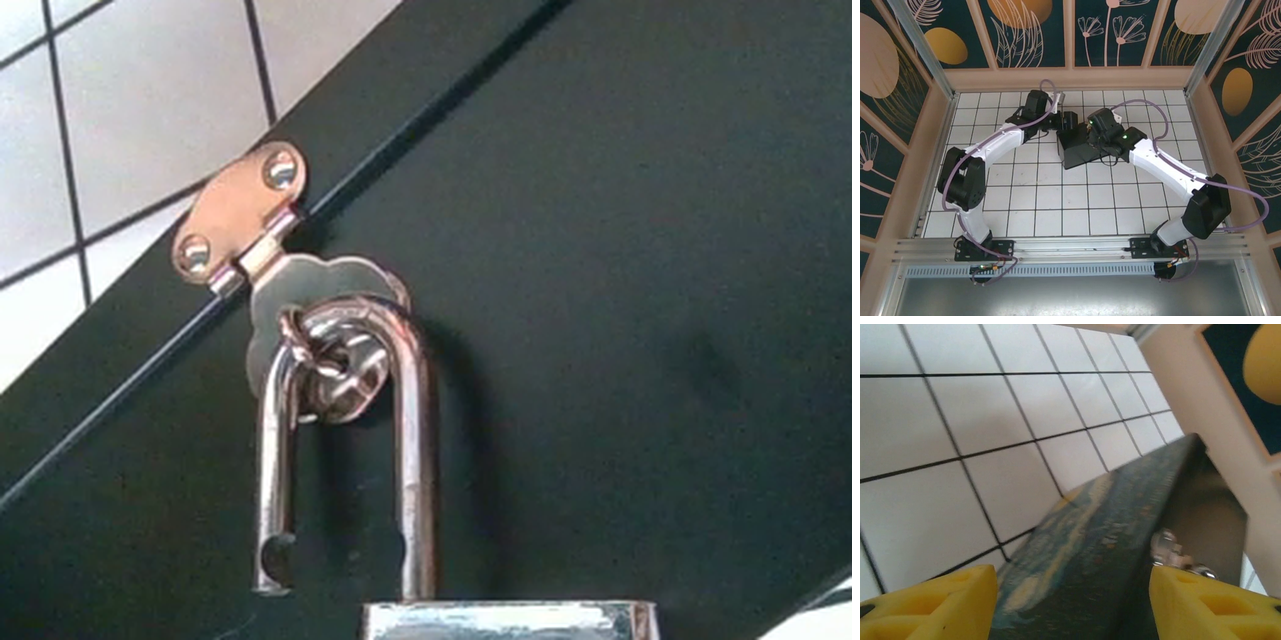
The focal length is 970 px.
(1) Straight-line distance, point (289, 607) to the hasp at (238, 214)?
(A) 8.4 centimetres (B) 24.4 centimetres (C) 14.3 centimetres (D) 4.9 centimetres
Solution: (D) 4.9 centimetres
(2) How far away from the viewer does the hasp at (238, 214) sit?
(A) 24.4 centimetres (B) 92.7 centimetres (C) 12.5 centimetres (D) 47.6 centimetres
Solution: (C) 12.5 centimetres
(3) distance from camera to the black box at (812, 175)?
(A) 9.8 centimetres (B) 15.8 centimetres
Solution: (A) 9.8 centimetres
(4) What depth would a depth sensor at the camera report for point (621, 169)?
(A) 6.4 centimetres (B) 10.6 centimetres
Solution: (B) 10.6 centimetres
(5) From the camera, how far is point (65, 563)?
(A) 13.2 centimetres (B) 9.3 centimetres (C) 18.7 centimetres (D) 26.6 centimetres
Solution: (A) 13.2 centimetres
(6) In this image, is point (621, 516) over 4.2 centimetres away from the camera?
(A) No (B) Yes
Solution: (B) Yes
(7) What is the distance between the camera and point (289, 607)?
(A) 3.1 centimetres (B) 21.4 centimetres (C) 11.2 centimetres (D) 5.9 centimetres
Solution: (C) 11.2 centimetres
